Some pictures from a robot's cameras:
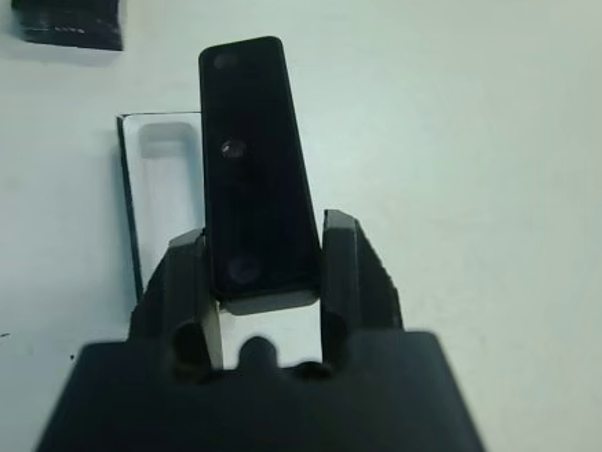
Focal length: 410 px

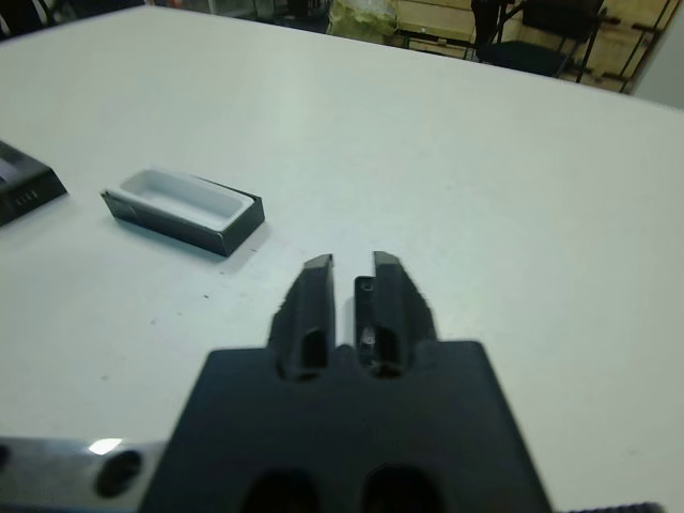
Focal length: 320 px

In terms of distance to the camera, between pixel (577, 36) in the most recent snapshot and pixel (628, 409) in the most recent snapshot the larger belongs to pixel (577, 36) in the most recent snapshot.
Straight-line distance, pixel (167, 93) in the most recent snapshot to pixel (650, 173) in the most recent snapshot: 587mm.
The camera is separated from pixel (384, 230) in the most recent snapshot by 255mm.
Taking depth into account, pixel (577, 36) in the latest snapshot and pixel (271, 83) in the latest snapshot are 2259mm apart.
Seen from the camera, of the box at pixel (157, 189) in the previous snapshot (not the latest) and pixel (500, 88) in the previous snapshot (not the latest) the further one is pixel (500, 88) in the previous snapshot (not the latest).
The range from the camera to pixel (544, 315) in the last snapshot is 209mm.
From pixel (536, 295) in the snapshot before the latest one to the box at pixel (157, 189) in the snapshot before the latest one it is 241mm.
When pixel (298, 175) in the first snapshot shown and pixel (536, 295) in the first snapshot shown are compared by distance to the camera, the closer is pixel (298, 175) in the first snapshot shown.
